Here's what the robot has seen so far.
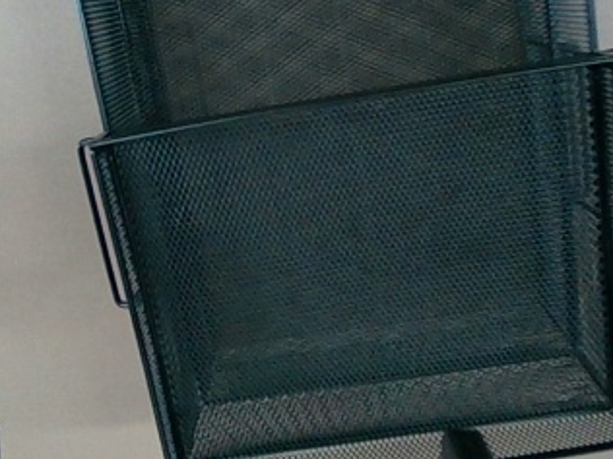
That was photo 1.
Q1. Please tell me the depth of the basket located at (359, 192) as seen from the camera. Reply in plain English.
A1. The camera is 19.7 inches from the basket located at (359, 192).

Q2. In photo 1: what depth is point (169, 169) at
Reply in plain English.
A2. Somewhere near 15.9 inches.

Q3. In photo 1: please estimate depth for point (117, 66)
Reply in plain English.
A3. Somewhere near 15.3 inches.

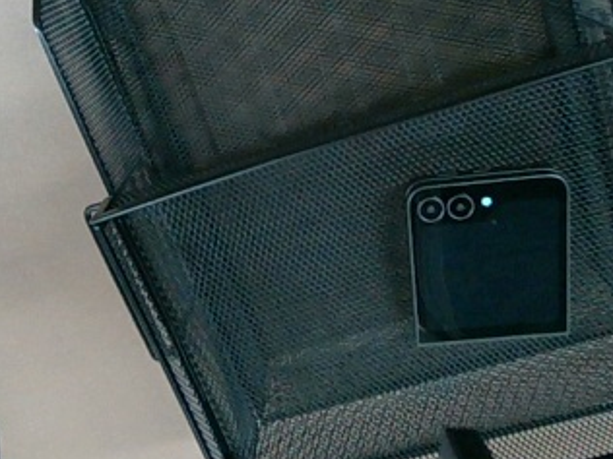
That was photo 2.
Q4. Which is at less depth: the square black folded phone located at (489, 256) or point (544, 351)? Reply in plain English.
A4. The square black folded phone located at (489, 256) is closer to the camera.

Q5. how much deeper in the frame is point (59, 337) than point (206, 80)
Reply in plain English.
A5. 3.0 inches, approximately.

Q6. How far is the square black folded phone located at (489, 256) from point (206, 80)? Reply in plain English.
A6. Best guess: 8.3 inches.

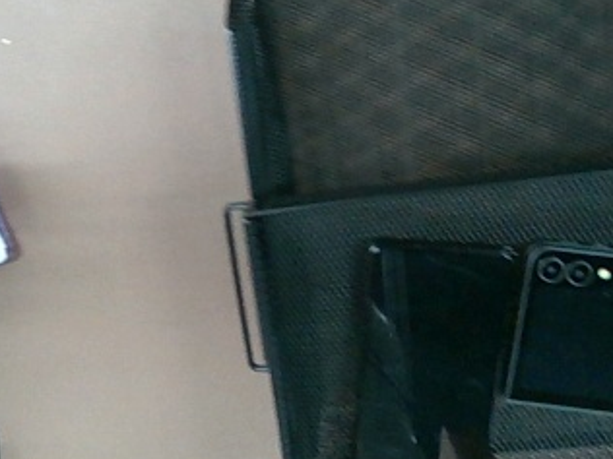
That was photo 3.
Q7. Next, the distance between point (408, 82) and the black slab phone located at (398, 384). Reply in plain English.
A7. The distance is about 7.7 inches.

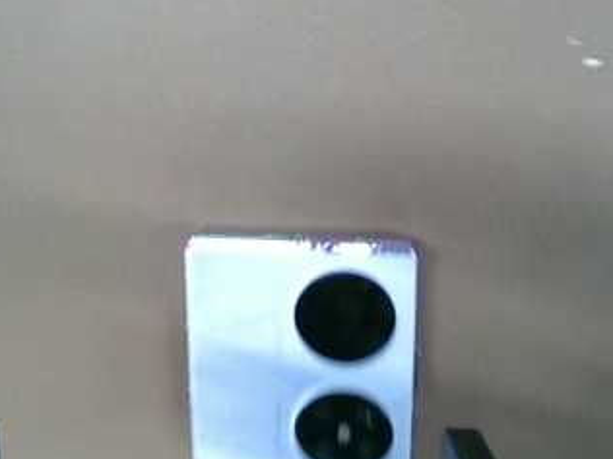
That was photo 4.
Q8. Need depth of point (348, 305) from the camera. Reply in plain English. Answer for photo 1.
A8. 20.7 inches.

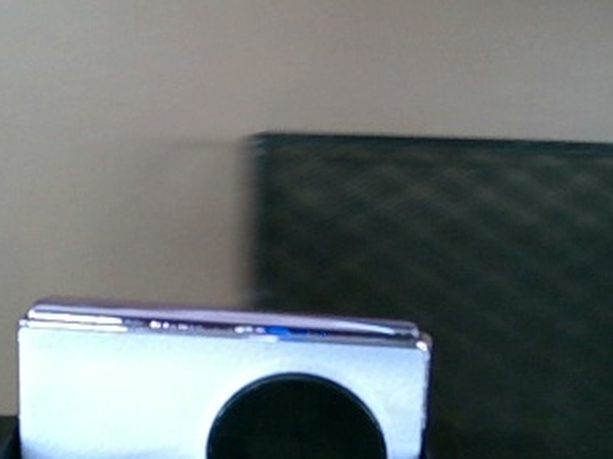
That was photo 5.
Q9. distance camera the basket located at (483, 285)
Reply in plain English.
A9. That's 15.3 inches.

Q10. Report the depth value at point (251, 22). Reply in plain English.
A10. 14.1 inches.

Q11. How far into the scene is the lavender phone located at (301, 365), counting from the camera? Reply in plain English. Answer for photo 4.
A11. It's 9.7 inches away.

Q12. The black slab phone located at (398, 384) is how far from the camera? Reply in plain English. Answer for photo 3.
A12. Maybe 15.2 inches.

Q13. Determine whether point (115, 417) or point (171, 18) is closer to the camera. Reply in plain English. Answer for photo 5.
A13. Point (115, 417) is closer to the camera.

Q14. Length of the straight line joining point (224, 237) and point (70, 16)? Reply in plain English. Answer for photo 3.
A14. Roughly 7.0 inches.

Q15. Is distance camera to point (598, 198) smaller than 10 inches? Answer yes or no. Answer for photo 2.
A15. no

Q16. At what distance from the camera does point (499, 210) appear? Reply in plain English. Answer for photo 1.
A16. It's 19.9 inches away.

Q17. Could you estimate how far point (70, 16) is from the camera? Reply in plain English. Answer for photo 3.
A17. Close to 18.8 inches.

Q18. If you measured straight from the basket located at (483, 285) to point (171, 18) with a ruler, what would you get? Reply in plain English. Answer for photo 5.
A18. It comes to 8.1 inches.

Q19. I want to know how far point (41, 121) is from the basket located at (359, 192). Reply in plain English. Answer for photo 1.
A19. 8.6 inches

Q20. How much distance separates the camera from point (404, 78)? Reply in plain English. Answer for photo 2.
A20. Around 17.9 inches.

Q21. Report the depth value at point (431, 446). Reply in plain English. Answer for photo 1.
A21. About 16.3 inches from the camera.

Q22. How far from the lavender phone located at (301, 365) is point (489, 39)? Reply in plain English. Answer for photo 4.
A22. Looks like 4.6 inches.

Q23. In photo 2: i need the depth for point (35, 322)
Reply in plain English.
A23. Close to 20.9 inches.

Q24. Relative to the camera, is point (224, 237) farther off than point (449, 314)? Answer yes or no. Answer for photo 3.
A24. yes

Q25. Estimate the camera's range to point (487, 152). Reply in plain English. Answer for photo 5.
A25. 14.9 inches or so.

